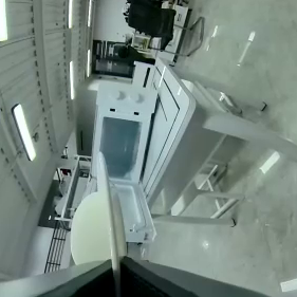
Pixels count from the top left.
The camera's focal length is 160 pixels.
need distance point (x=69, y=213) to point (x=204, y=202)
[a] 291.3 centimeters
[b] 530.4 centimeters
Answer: a
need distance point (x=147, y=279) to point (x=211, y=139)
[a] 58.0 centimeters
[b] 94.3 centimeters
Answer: a
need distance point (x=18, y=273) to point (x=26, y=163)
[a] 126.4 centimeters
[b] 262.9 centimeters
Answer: b
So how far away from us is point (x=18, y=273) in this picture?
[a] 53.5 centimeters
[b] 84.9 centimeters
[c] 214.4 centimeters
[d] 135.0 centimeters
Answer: c
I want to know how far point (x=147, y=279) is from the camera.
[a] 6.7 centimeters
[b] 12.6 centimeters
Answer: a
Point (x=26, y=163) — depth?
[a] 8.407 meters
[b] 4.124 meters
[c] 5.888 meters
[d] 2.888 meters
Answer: d
